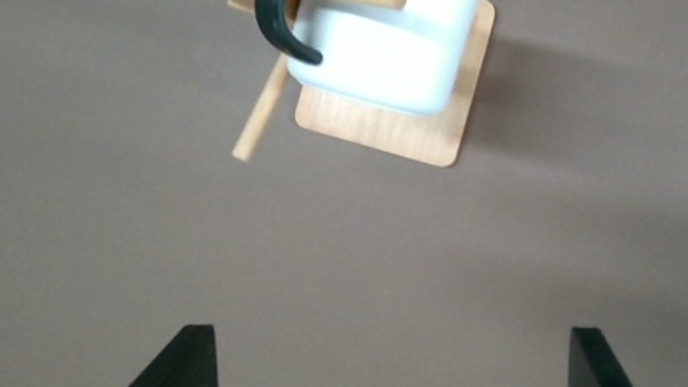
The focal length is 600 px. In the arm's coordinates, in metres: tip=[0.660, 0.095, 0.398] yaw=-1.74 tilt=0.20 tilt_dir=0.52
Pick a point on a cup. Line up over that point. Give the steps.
Cup: at (391, 45)
Where the gripper would land: (475, 227)
Gap right in the image ≈ -0.019 m
Gap up in the image ≈ 0.111 m
Image right, in the arm's axes = (cos(yaw), sin(yaw)) = (cos(-1.74), sin(-1.74)) = (-0.168, -0.986)
Image up, in the arm's axes = (-sin(yaw), cos(yaw)) = (0.986, -0.168)
Move = gap right · image right + gap up · image up = -0.019 · (-0.168, -0.986) + 0.111 · (0.986, -0.168) = (0.113, 0.000) m
Target = tip + move = (0.660, 0.095) + (0.113, 0.000) = (0.773, 0.095) m
Length of the move = √(0.113² + 0.000²) = 0.113 m
Lined up to begin with (within 0.02 m)? 0.113 ≥ 0.02, so no
